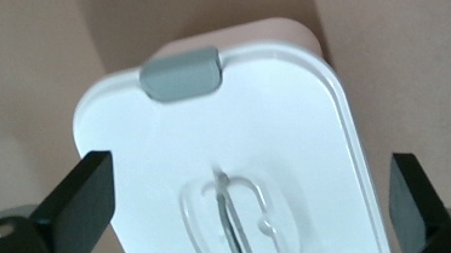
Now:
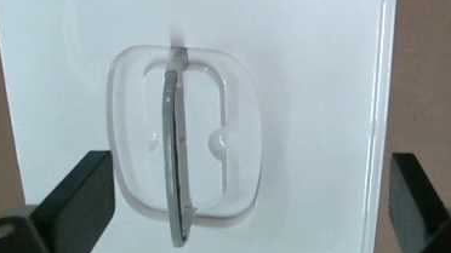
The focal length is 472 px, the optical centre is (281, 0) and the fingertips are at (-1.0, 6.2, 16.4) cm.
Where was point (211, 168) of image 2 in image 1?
[266, 243]
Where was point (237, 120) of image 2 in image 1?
[273, 207]
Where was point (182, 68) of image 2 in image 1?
[225, 184]
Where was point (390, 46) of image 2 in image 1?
[355, 137]
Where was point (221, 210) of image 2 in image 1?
out of view
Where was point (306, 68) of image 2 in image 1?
[305, 165]
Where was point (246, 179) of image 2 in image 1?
[292, 243]
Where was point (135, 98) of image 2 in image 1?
[201, 212]
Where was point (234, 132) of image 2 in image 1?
[274, 215]
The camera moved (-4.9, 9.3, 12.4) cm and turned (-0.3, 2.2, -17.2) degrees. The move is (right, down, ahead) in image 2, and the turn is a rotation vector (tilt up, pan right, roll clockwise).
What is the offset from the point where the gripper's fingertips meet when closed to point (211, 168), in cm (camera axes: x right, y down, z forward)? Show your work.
Match in image 1: (266, 243)
Lens distortion: small
Without the rotation = (266, 243) rotated by (0.3, -2.2, 17.2) degrees = (177, 223)
Shift in y = 223 − 168 = 55 px
Pixels from centre = 223 − 0 = 223 px
Depth = (focal length × move down − pixels from centre × move ahead) / shift = (472 × 9.3 − 223 × 12.4) / 55 = (4389.6 − 2765.2) / 55 = 1624.4 / 55 = 29.5 cm
Right of the camera = (x − centre x) × depth / focal length = (211 − 281) × 29.5 / 472 = -4.4 cm
Down from the camera = (y − centre y) × depth / focal length = (168 − 0) × 29.5 / 472 = 10.5 cm
From the fingertips = (right, down, depth) − fingertips = (-4.4, 10.5, 29.5) − (-1.0, 6.2, 16.4) = (-3.4, 4.3, 13.1) cm
Between the fingers? no
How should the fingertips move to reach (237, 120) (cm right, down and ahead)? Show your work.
Match in image 1: (273, 207)
Lens distortion: small
Without the rotation = (273, 207) rotated by (0.3, -2.2, 17.2) degrees = (195, 191)
Shift in y = 191 − 120 = 71 px
Pixels from centre = 191 − 0 = 191 px
Depth = (focal length × move down − pixels from centre × move ahead) / shift = (472 × 9.3 − 191 × 12.4) / 71 = (4389.6 − 2368.4) / 71 = 2021.2 / 71 = 28.5 cm
Right of the camera = (x − centre x) × depth / focal length = (237 − 281) × 28.5 / 472 = -2.7 cm
Down from the camera = (y − centre y) × depth / focal length = (120 − 0) × 28.5 / 472 = 7.2 cm
From the fingertips = (right, down, depth) − fingertips = (-2.7, 7.2, 28.5) − (-1.0, 6.2, 16.4) = (-1.7, 1.0, 12.1) cm
Between the fingers? no
